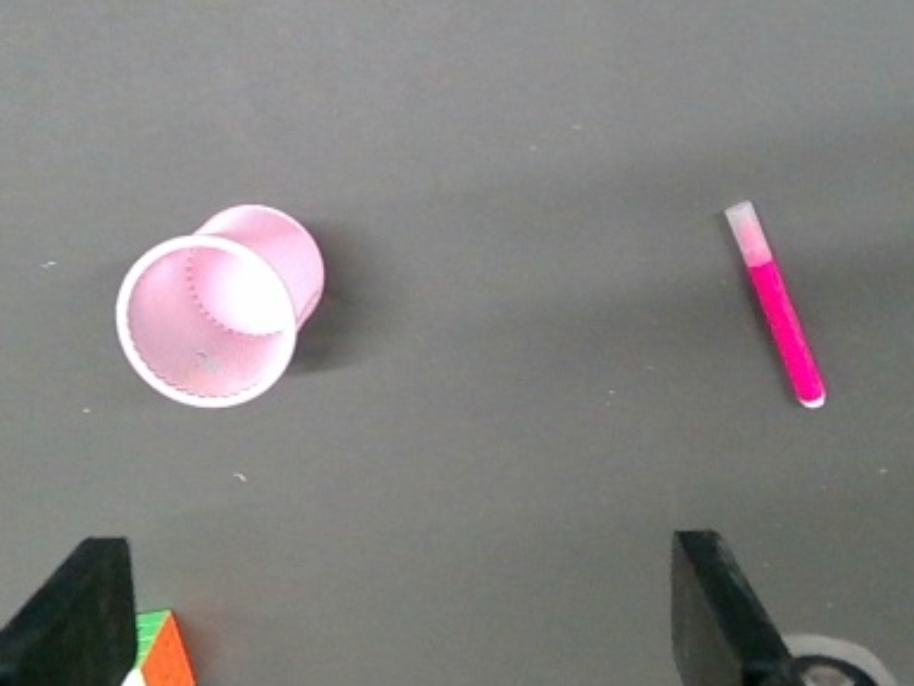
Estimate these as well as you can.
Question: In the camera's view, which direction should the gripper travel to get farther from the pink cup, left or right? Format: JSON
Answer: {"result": "right"}

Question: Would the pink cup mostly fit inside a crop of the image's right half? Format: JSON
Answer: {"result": "no"}

